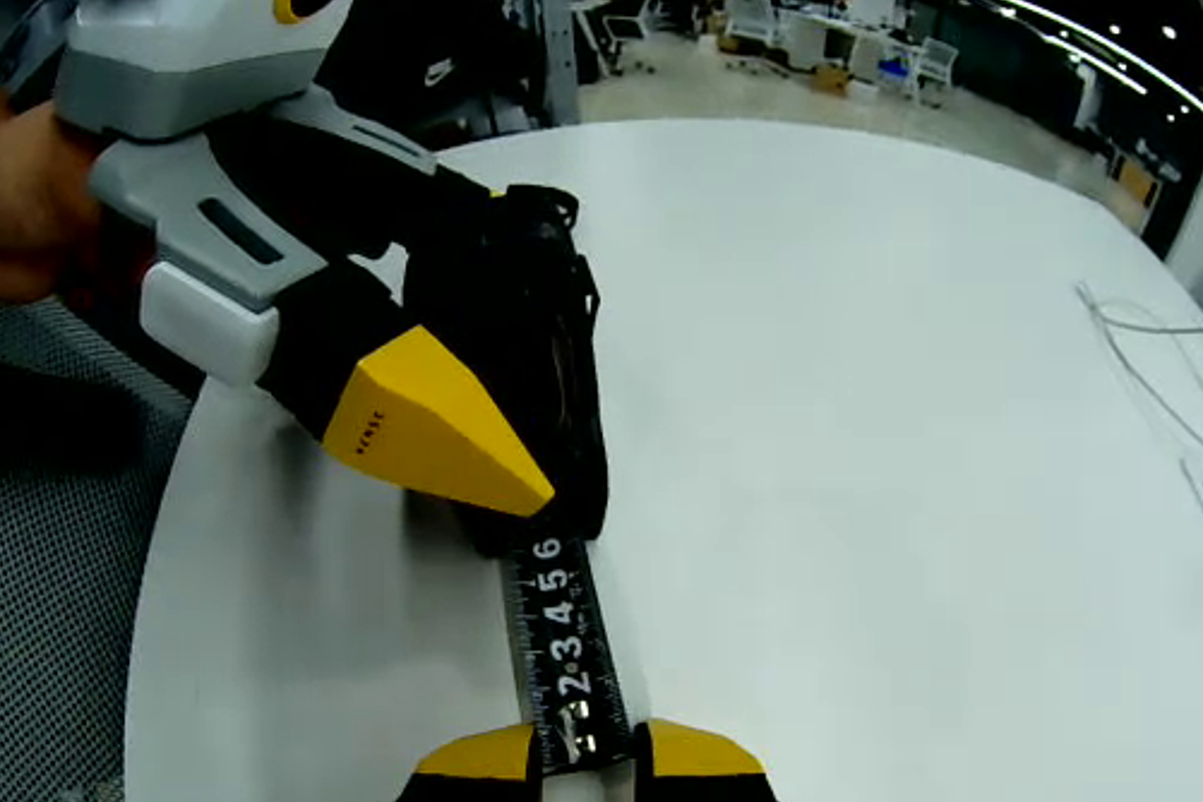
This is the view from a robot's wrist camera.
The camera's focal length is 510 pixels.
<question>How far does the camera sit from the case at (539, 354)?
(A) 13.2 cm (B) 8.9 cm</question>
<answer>(A) 13.2 cm</answer>
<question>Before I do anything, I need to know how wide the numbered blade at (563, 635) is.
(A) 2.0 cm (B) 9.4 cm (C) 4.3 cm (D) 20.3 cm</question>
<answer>(A) 2.0 cm</answer>
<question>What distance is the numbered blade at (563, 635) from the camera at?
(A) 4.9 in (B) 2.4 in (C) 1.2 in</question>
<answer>(A) 4.9 in</answer>
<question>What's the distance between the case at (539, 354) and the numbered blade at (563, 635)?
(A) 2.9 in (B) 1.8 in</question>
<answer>(A) 2.9 in</answer>
